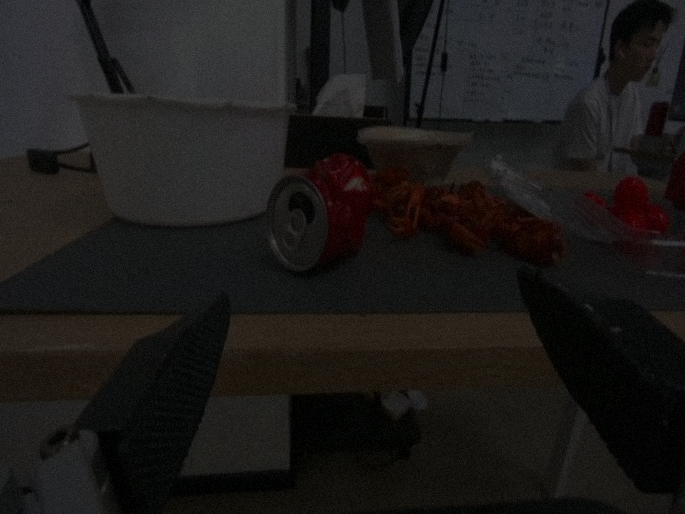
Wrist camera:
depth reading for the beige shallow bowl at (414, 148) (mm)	431
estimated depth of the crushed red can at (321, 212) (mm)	245
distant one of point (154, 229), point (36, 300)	point (154, 229)
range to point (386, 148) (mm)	435
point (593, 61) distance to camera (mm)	2502
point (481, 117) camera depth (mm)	2554
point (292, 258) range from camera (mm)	258
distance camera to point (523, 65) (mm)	2476
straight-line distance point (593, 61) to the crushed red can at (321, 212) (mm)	3102
